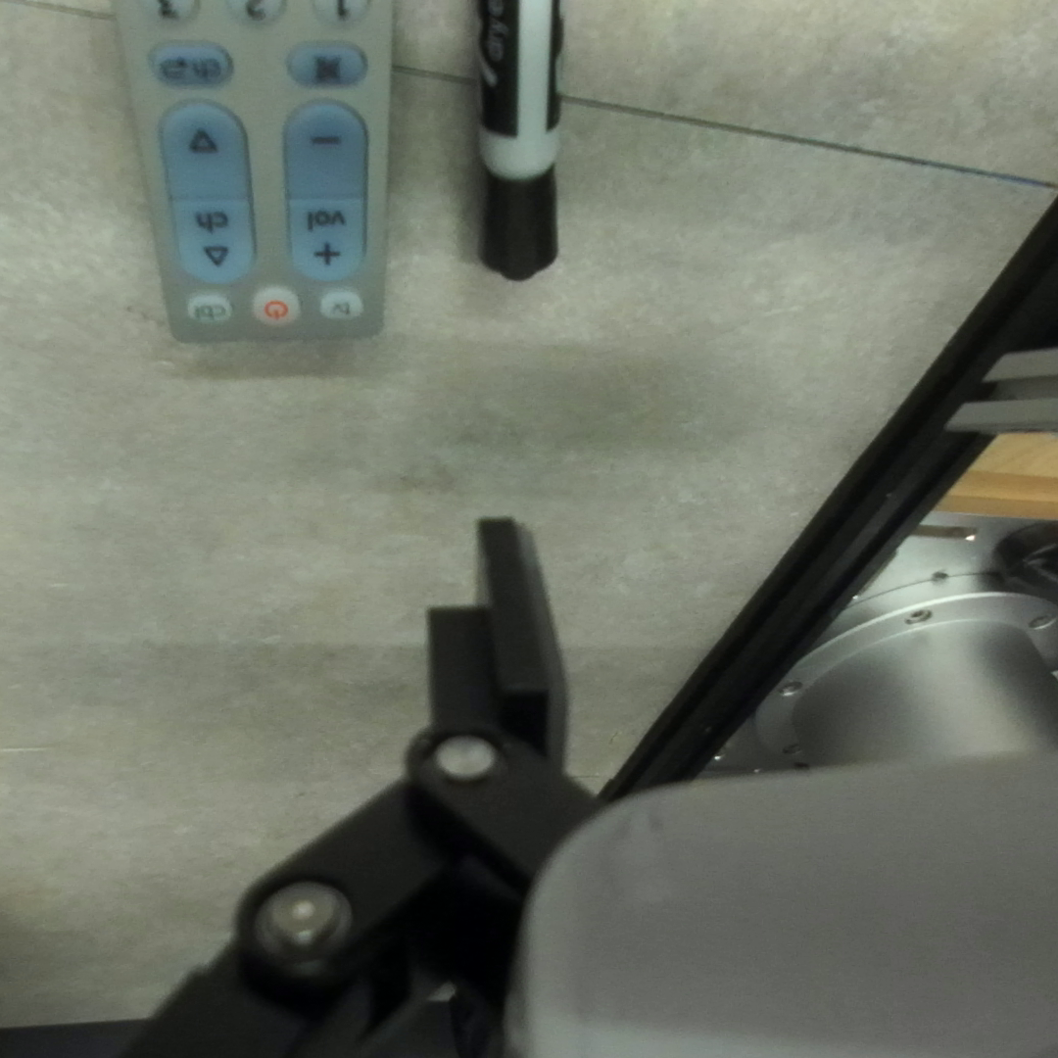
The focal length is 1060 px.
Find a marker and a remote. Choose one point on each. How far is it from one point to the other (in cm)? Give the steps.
Marker: pixel (519, 221), depth ≈ 22.5 cm
Remote: pixel (258, 74), depth ≈ 18.6 cm
Difference in the image plane ≈ 5.1 cm
Depth difference = 22.5 − 18.6 = 3.9 cm
Total distance = √(difference in the image plane² + depth difference²) = √(5.1² + 3.9²) = 6.4 cm
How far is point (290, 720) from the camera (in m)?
0.401
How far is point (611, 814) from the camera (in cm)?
8.2
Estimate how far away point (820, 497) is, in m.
0.336
